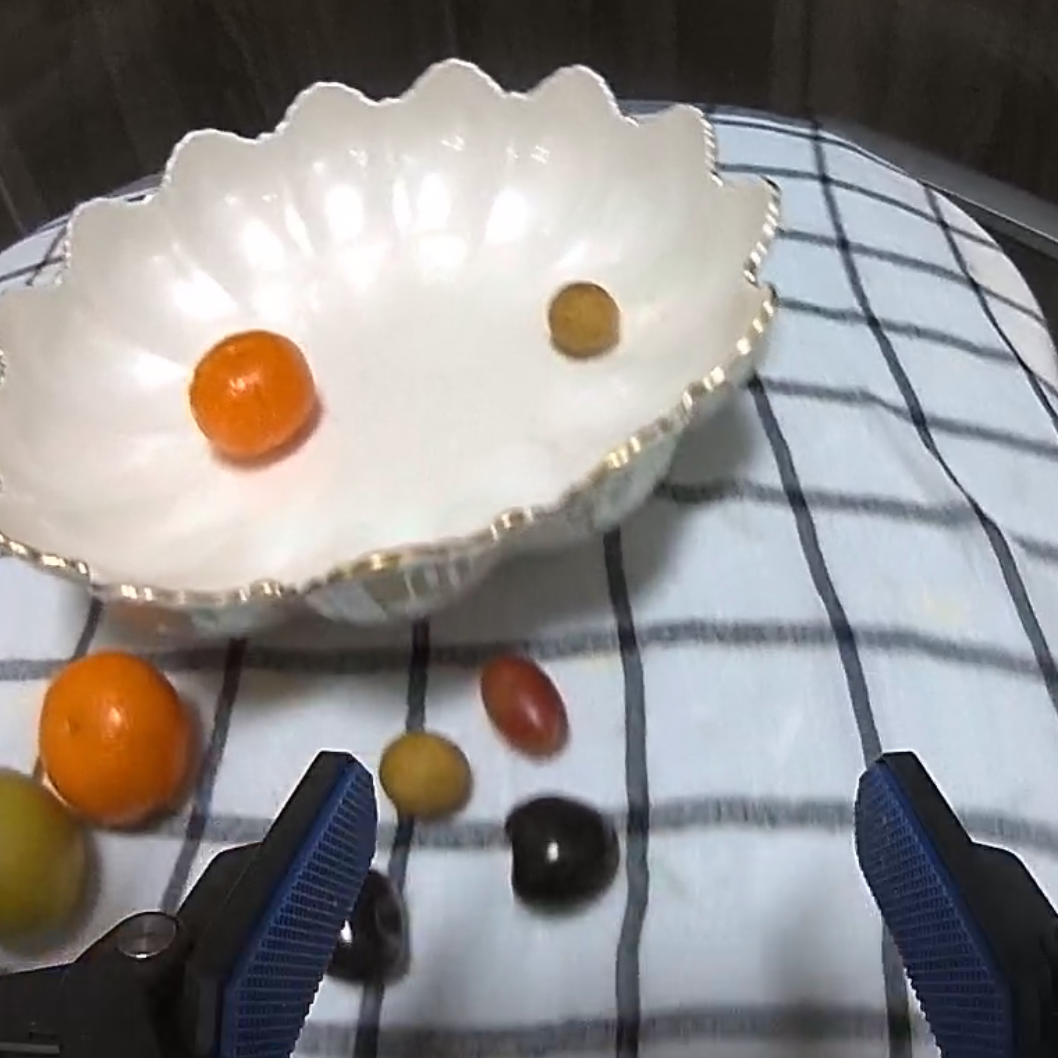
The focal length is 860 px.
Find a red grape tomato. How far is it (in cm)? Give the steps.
Pixel: (524, 700)
Endpoints: (499, 656), (550, 757)
Span in pixels = sqrt((550 - 499)^2 + (757 - 656)^2) = 113 px
True span: about 2.9 cm
Distance from the camera = focal length * true span / span in pixels = 860 * 2.9 / 113 = 22.1 cm
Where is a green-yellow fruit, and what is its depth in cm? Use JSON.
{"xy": [0, 849], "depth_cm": 16.1}
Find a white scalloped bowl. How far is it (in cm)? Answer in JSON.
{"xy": [73, 295], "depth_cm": 28.6}
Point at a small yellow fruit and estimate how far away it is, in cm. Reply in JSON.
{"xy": [422, 773], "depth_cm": 19.9}
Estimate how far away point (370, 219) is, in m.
0.355
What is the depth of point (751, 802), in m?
0.207
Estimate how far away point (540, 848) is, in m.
0.184
